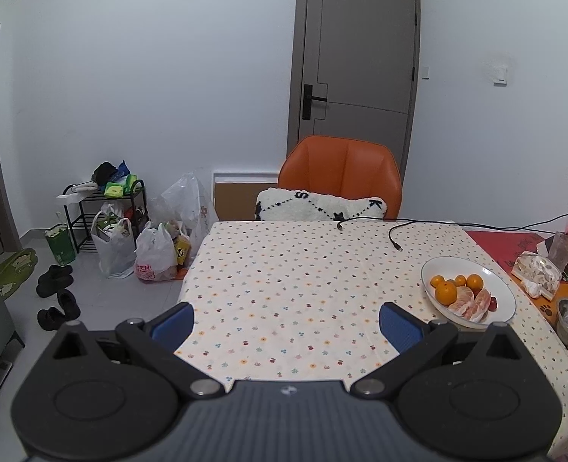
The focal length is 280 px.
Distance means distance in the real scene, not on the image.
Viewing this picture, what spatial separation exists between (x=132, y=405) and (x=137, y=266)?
164.8 cm

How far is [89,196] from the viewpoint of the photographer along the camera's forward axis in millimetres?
1615

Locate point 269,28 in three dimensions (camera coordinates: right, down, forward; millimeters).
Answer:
(-97, -1272, 1442)

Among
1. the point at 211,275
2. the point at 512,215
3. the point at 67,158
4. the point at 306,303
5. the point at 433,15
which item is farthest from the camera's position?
the point at 67,158

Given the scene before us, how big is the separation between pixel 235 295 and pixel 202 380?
1.311 ft

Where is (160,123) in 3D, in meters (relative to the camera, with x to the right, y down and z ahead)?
(-0.822, -0.714, 1.646)

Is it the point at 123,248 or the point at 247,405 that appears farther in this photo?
the point at 123,248

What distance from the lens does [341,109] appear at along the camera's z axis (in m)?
1.717

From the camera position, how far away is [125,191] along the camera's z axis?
163.1 centimetres

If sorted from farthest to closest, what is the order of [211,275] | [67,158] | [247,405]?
[67,158] → [211,275] → [247,405]

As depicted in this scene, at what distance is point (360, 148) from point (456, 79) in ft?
2.911

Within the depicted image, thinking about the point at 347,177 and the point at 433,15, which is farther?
the point at 433,15

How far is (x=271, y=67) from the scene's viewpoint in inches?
61.69

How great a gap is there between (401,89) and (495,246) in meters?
1.465

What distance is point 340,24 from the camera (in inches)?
56.71

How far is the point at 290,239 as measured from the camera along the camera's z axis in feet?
2.071

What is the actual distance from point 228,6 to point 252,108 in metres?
0.741

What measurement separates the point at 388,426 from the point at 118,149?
2109 millimetres

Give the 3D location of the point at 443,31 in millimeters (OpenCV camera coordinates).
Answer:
(986, -1250, 1213)

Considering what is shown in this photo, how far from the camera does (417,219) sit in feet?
5.796

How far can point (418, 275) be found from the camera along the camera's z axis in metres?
0.518

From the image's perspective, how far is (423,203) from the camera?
66.93 inches

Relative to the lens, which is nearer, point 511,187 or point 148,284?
point 511,187
